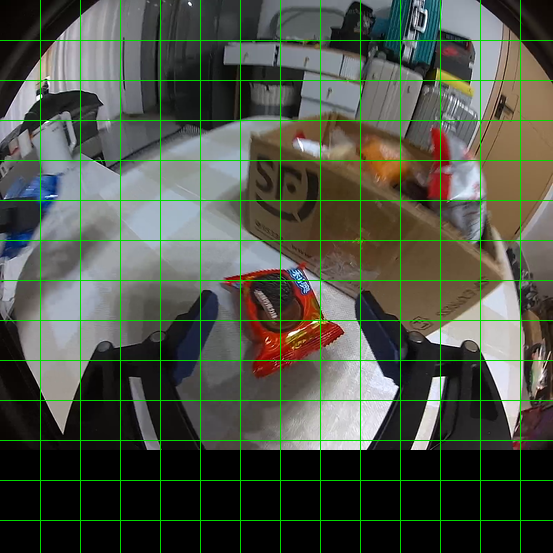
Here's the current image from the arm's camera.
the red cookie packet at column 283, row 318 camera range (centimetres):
14.4
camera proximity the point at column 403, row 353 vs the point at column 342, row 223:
point at column 403, row 353
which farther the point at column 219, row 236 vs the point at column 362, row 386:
point at column 219, row 236
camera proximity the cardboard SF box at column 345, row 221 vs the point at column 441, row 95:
cardboard SF box at column 345, row 221
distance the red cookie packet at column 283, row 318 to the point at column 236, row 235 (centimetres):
12.3
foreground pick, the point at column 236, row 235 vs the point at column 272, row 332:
point at column 272, row 332
